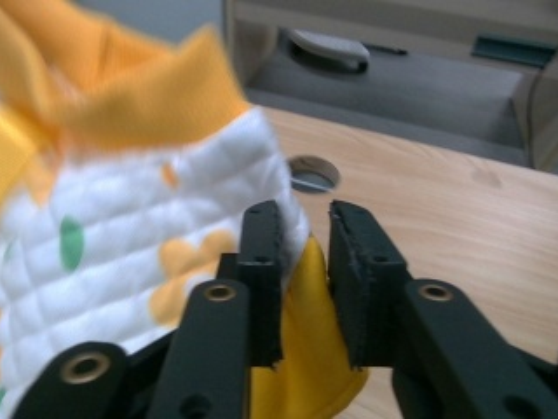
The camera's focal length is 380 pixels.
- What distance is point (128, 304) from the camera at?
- 11.9 cm
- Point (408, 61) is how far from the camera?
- 184.2 cm
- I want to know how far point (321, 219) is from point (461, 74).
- 183.7 cm
